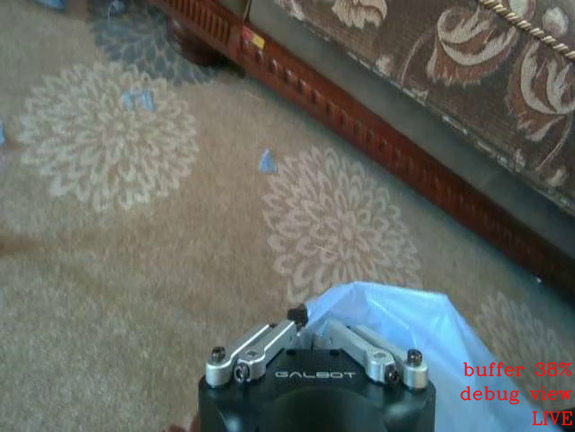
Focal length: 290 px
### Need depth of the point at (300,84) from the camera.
72.1 centimeters.

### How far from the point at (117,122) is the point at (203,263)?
30.3 centimeters.

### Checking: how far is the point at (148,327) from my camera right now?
47.6 centimeters.

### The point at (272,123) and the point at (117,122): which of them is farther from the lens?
The point at (272,123).

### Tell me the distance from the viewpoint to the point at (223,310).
53.7 centimeters.

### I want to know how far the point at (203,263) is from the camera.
56.1 centimeters.

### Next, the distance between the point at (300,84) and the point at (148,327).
52.1 centimeters.

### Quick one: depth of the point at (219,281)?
55.8 centimeters.

